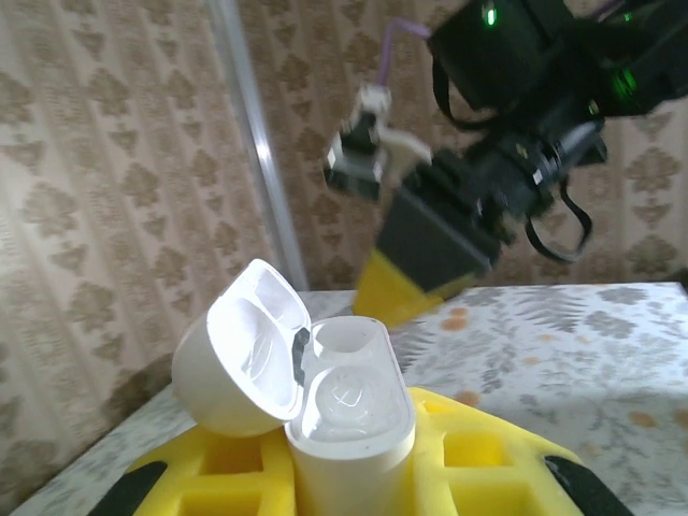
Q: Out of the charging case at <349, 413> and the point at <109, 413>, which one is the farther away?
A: point at <109, 413>
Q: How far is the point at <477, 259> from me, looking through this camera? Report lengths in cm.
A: 19.7
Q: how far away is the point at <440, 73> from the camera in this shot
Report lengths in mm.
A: 272
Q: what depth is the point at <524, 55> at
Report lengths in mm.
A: 240
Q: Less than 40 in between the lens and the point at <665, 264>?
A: yes
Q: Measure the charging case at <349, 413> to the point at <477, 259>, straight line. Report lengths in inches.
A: 5.7
